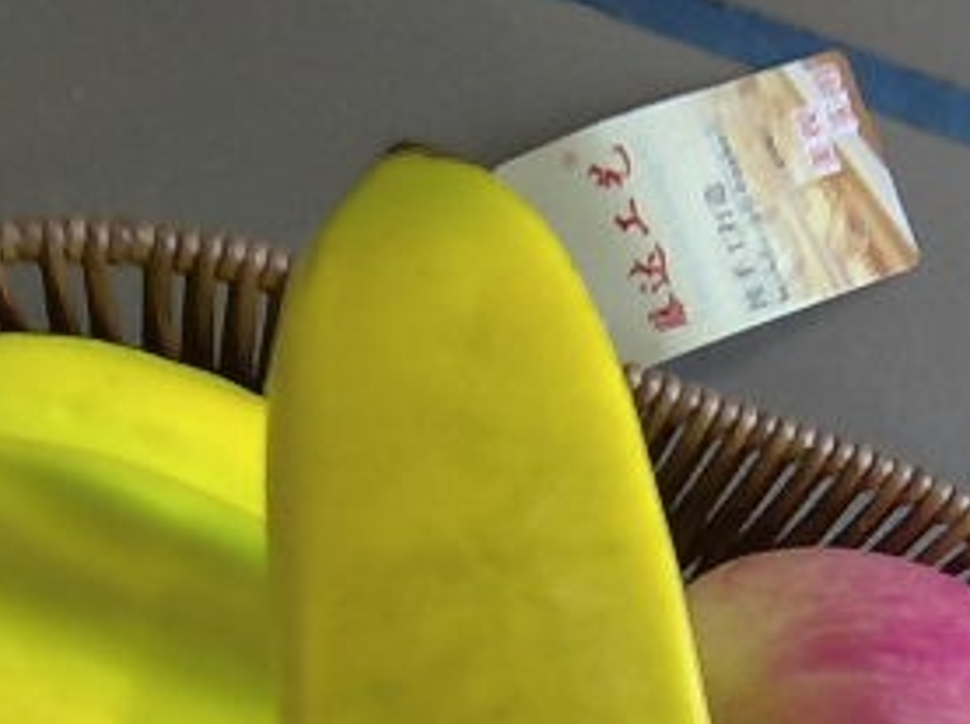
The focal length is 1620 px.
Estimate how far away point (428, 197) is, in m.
0.14
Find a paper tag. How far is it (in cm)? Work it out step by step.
Pixel: (726, 208)
Opposite edges: (668, 101), (752, 327)
Apparent span = √((752 - 668)² + (327 - 101)²) = 241 px
Actual span ≈ 4.3 cm
Depth = focal length × actual span / apparent span = 1620 × 4.3 / 241 = 28.9 cm
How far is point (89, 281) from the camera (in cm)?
24.2
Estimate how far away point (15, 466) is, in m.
0.21
